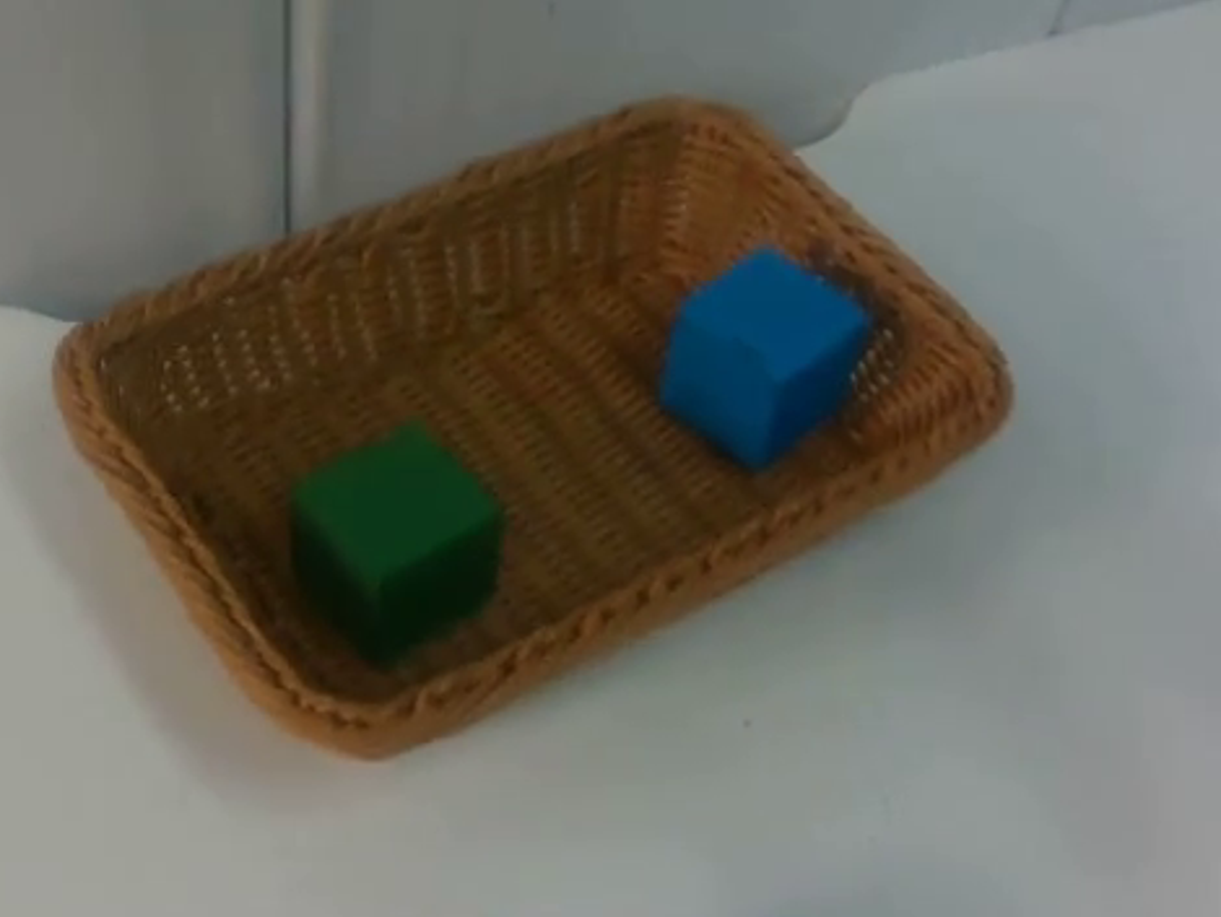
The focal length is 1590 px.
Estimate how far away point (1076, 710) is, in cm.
55.4
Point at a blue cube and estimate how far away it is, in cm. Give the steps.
Position in the image: (767, 344)
Edges: (708, 437), (814, 277)
Span in pixels = sqrt((814 - 708)^2 + (437 - 277)^2) = 192 px
Actual span ≈ 6.7 cm
Distance = focal length * actual span / span in pixels = 1590 * 6.7 / 192 = 55.5 cm
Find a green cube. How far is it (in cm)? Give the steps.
Position in the image: (398, 531)
Edges: (308, 593), (484, 488)
Span in pixels = sqrt((484 - 308)^2 + (593 - 488)^2) = 205 px
Actual span ≈ 6.8 cm
Distance = focal length * actual span / span in pixels = 1590 * 6.8 / 205 = 52.7 cm
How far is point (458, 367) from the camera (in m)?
0.605
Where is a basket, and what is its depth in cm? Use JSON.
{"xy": [497, 305], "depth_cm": 61.7}
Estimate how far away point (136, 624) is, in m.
0.539
